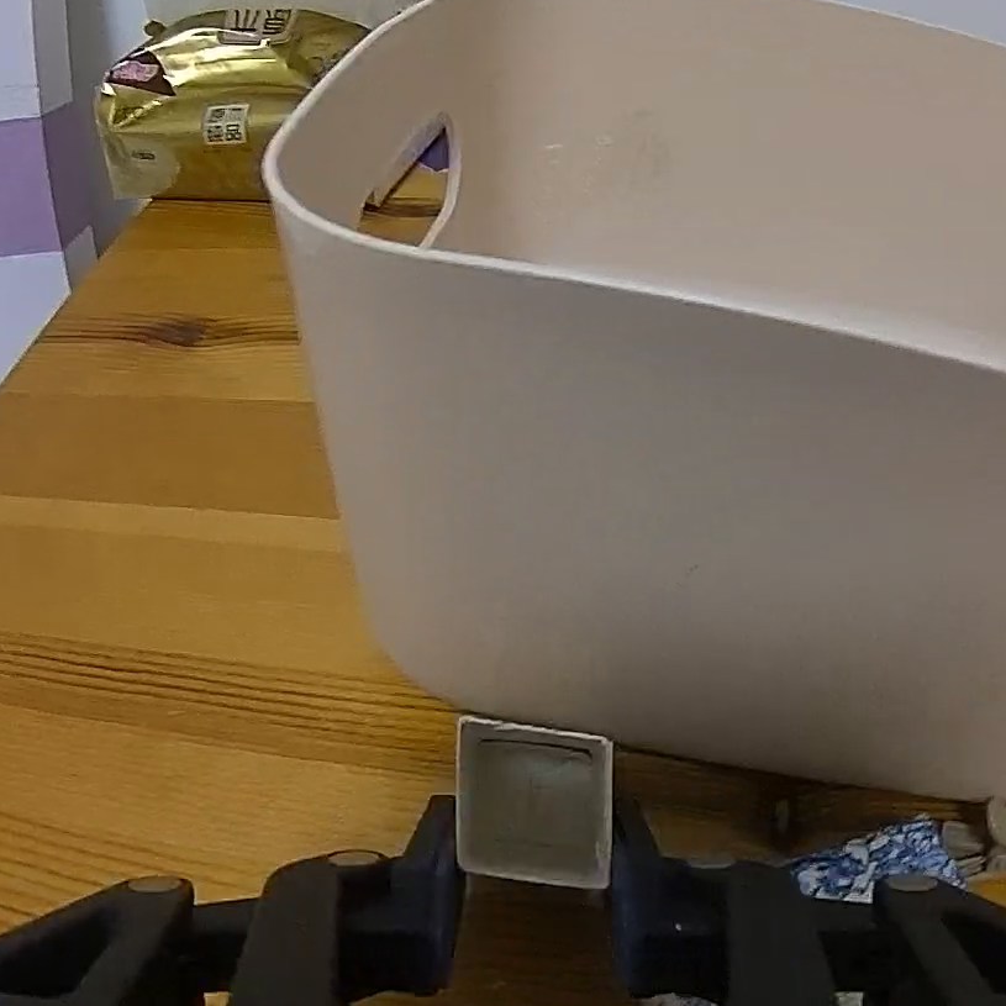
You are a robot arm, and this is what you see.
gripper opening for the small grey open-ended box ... 2.3 centimeters
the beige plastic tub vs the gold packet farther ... the gold packet
